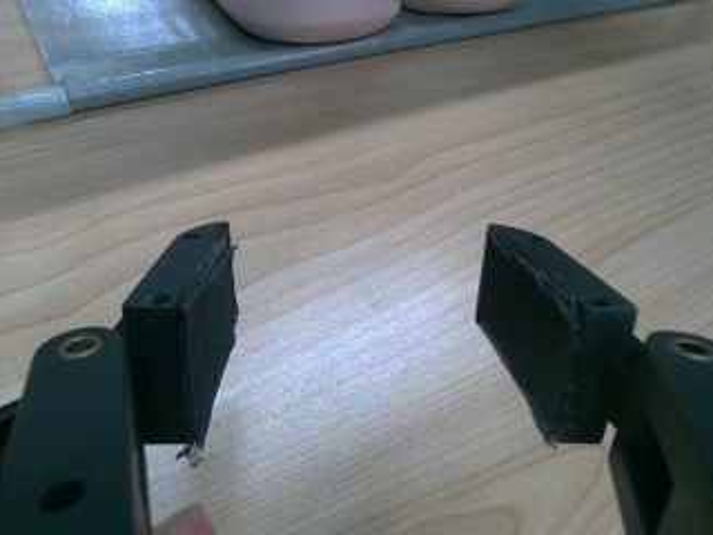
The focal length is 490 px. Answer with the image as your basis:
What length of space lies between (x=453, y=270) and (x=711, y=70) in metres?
0.26

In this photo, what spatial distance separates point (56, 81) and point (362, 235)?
0.14m

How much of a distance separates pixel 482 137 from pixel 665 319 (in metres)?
0.11

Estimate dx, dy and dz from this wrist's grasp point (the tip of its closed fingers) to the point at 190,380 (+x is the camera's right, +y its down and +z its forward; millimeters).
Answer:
(-30, 11, -37)

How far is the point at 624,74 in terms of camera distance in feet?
0.97

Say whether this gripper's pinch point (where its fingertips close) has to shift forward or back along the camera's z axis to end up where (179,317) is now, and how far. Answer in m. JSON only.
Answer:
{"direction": "back", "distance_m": 0.041}

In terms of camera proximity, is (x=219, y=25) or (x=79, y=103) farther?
(x=219, y=25)

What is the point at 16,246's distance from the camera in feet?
0.49

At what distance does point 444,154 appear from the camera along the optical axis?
220mm

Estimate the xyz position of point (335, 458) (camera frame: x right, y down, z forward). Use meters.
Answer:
(-0.006, 0.055, 0.139)

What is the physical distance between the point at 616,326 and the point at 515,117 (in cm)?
19.2

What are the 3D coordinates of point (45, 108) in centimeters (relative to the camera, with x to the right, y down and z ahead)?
(-11.8, -6.1, 17.6)

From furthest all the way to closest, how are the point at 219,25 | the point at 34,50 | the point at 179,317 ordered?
the point at 219,25 → the point at 34,50 → the point at 179,317

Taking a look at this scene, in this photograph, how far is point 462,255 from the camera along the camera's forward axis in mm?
191

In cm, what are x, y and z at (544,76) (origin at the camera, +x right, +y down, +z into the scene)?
(10.4, -10.6, 27.4)

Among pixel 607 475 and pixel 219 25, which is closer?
pixel 607 475

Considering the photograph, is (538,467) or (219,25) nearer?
(538,467)

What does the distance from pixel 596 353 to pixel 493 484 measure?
0.08m

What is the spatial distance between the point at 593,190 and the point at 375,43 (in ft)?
0.42

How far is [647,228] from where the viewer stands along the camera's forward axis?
0.22m

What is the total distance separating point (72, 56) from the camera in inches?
7.79

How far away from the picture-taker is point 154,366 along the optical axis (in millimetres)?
75

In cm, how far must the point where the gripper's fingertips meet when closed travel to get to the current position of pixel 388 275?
6.5

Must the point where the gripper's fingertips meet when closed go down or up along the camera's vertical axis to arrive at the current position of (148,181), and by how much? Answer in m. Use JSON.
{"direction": "up", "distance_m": 0.040}

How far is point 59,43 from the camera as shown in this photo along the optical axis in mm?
201

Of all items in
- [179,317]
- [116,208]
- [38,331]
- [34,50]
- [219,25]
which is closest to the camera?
[179,317]

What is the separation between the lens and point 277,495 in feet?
0.43
